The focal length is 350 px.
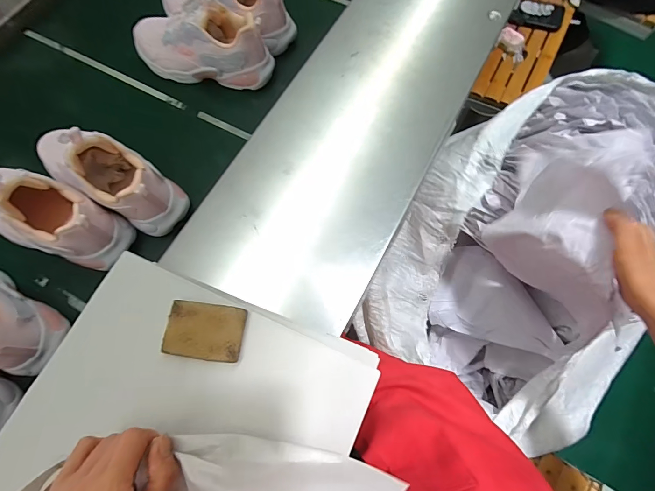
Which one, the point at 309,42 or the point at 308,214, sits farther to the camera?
the point at 308,214

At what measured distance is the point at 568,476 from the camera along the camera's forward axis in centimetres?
50.5

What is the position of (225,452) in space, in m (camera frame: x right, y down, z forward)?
(-0.081, 0.165, 0.278)

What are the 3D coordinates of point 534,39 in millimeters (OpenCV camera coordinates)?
(484, -481, 820)

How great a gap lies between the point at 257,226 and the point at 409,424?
3.107ft

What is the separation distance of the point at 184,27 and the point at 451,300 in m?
0.616

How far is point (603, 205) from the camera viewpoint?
0.399 meters

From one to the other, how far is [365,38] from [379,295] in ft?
4.676

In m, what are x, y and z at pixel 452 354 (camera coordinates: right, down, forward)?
(0.254, 0.222, 0.711)

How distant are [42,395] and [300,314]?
1.087m

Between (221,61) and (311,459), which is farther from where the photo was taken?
(221,61)

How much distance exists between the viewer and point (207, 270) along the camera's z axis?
115.7cm

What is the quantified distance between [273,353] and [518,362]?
22.15 inches

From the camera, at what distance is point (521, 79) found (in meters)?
0.781

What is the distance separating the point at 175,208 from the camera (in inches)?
17.49

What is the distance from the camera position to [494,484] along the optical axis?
338mm

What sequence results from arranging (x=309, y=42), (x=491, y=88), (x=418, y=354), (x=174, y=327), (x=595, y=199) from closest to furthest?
1. (x=174, y=327)
2. (x=595, y=199)
3. (x=309, y=42)
4. (x=418, y=354)
5. (x=491, y=88)

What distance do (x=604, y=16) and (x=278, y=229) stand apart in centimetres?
112.4

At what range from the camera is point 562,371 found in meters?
0.530

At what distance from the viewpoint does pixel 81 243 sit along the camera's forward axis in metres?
0.398

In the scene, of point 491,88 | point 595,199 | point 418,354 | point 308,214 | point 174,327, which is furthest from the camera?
point 308,214

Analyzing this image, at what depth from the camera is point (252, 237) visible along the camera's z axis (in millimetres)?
1252
